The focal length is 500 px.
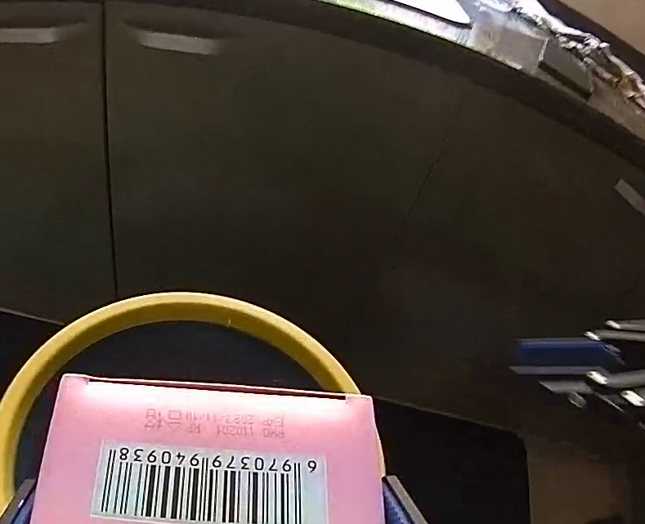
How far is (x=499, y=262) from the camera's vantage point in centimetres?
71.2

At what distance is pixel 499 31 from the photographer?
0.60 m

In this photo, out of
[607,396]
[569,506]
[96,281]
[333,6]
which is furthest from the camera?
[569,506]

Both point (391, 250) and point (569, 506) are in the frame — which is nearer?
point (391, 250)

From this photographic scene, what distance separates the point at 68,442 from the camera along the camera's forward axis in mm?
92

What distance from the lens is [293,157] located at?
618 millimetres

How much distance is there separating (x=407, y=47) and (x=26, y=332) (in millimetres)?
901

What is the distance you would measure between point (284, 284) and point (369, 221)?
0.613 feet

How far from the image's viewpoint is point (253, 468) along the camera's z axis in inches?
3.88

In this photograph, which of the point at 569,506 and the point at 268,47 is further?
the point at 569,506

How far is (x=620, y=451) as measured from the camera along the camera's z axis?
3.703 feet

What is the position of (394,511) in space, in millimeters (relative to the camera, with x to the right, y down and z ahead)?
(17, 51, 96)

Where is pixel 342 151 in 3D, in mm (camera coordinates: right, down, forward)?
(28, -135, 608)

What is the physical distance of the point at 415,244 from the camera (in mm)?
708

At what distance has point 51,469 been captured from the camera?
8.7 cm

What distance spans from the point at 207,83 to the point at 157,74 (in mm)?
59

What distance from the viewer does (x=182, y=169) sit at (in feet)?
2.09

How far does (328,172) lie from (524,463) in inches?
33.18

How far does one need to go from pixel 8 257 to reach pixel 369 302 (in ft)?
2.10

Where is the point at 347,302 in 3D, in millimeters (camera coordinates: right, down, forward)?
(40, 63, 811)

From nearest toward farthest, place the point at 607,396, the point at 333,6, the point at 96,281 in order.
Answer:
1. the point at 607,396
2. the point at 333,6
3. the point at 96,281

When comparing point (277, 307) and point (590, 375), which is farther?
point (277, 307)

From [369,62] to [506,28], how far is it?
272 millimetres
